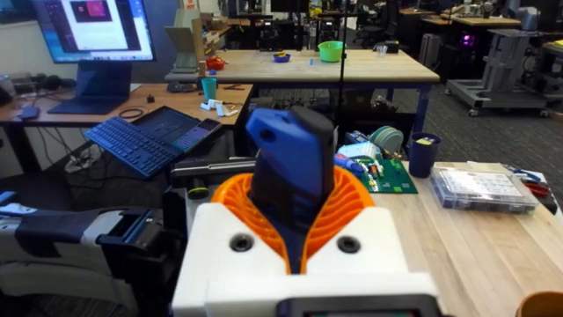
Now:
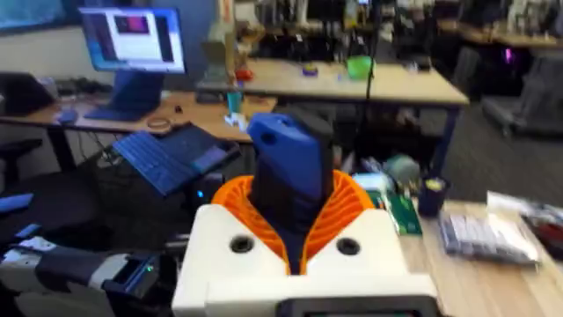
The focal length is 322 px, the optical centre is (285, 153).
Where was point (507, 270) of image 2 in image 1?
[503, 217]
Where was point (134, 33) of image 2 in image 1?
[94, 20]
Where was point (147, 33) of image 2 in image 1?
[109, 19]
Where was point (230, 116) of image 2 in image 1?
[206, 103]
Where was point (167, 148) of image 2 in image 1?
[145, 131]
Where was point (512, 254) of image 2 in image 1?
[507, 202]
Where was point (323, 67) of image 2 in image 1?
[294, 53]
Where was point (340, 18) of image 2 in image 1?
[305, 6]
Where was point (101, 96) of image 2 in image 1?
[64, 91]
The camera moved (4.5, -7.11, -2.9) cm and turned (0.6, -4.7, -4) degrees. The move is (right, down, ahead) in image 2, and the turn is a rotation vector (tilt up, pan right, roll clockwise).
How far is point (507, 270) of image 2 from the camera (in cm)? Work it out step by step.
Match in image 1: (503, 217)
Lens distortion: small
Corrected for the turn = (503, 217) rotated by (-0.6, 4.7, 4) degrees = (539, 242)
Parallax in x = 539 − 507 = 32 px
Pixels from centre = 539 − 285 = 254 px
Depth = (focal length × move right − pixels from centre × move ahead) / parallax = (322 × 4.5 − 254 × (-2.9)) / 32 = (1449 − (-736.6)) / 32 = 2185.6 / 32 = 68.3 cm
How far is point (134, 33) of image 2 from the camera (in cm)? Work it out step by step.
Match in image 1: (94, 20)
Lens distortion: small
Corrected for the turn = (94, 20) rotated by (-0.6, 4.7, 4) degrees = (138, 18)
Parallax in y = 18 − 33 = -15 px
Pixels from centre = 18 − 153 = -135 px
Depth = (focal length × move down − pixels from centre × move ahead) / parallax = (322 × (-7.11) − (-135) × (-2.9)) / (-15) = (-2289.42 − 391.5) / (-15) = -2680.92 / (-15) = 178.7 cm
